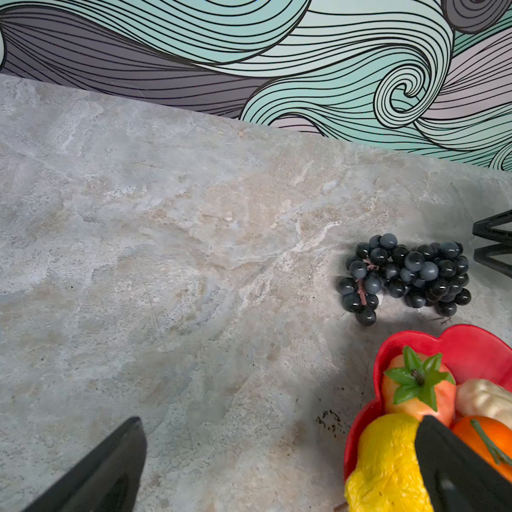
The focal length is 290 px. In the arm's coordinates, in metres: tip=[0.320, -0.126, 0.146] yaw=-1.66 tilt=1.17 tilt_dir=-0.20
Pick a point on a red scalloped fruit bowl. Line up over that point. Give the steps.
Red scalloped fruit bowl: at (497, 354)
Going straight down, the gripper lands at: (230, 471)
Offset right in the image ≈ 0.230 m
Offset up in the image ≈ 0.084 m
Image right, in the arm's axes = (cos(yaw), sin(yaw)) = (cos(-1.66), sin(-1.66)) = (-0.089, -0.996)
Image up, in the arm's axes = (-sin(yaw), cos(yaw)) = (0.996, -0.089)
Move = offset right · image right + offset up · image up = 0.230 · (-0.089, -0.996) + 0.084 · (0.996, -0.089) = (0.063, -0.237) m
Goal = tip + move = (0.320, -0.126) + (0.063, -0.237) = (0.383, -0.363) m
Length of the move = √(0.063² + (-0.237)²) = 0.245 m
Already lined up (within 0.02 m)? 0.245 ≥ 0.02, so no
